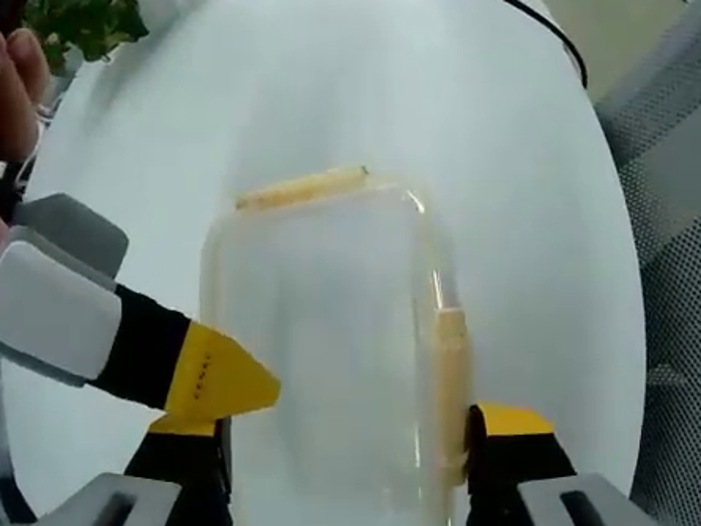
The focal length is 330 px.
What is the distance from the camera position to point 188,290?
24.8cm

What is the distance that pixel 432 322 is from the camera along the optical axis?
0.588 feet

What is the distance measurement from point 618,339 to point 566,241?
2.54 inches

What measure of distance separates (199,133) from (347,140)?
6.78 inches

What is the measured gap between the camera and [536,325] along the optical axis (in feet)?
0.514

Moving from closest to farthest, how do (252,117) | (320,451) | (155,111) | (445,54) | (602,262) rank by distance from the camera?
(602,262), (320,451), (445,54), (252,117), (155,111)

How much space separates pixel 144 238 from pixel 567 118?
1.242 ft

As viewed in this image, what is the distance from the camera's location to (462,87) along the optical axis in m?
0.205

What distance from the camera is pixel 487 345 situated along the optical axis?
164 mm

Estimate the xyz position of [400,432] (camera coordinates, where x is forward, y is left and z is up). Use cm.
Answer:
(16.9, -2.7, -9.5)

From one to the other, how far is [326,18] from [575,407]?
1.278ft

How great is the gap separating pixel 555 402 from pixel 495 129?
169 millimetres

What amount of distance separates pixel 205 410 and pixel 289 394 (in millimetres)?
128

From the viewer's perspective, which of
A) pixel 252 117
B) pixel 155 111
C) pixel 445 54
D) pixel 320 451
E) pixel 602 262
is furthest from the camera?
pixel 155 111

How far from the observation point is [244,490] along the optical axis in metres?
0.192

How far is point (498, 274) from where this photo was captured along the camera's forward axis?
17.0 cm

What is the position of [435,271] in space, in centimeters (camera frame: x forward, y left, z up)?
(18.4, -4.8, -0.5)

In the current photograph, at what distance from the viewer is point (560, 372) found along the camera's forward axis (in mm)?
145

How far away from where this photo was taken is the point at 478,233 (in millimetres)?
180

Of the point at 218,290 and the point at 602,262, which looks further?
the point at 218,290

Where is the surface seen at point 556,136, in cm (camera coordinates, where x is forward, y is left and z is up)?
(17.4, -13.2, 8.1)

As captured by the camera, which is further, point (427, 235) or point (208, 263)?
point (208, 263)

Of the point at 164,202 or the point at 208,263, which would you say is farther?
the point at 164,202
